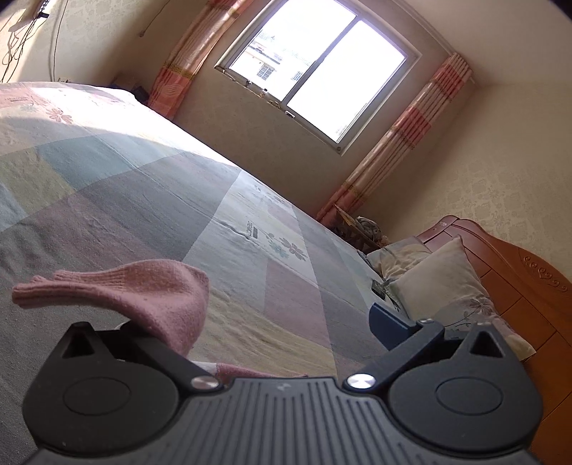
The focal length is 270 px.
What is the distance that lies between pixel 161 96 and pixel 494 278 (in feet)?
8.468

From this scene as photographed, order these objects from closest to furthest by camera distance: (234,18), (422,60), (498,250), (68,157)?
(68,157)
(498,250)
(234,18)
(422,60)

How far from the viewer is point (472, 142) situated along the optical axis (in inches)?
69.33

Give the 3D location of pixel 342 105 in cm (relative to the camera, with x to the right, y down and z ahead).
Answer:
(55.0, -128.3, 223.7)

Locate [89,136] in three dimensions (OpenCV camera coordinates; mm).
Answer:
(-511, -280, 526)

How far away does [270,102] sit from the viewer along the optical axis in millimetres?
2121

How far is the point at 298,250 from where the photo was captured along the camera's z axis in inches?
35.46

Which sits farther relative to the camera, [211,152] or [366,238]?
[366,238]

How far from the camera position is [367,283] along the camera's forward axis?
1139 millimetres

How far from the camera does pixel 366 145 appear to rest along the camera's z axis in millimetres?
2284

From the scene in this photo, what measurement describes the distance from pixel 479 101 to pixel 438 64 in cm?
55.8

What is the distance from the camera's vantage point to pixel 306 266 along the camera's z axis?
0.805m

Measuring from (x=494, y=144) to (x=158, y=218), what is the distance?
2.273 meters

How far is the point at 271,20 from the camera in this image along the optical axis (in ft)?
6.066

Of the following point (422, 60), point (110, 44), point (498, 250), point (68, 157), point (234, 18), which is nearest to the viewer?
point (68, 157)

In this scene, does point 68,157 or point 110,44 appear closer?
point 68,157

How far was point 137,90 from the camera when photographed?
5.556 ft

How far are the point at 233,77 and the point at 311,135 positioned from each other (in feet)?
2.911

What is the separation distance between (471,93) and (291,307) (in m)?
2.964

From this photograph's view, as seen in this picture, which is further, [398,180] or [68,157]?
[398,180]

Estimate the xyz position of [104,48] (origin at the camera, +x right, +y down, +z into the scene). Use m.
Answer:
(-1.313, -1.421, 1.216)

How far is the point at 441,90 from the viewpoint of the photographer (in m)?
1.907

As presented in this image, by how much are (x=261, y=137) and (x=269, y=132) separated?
0.083 m
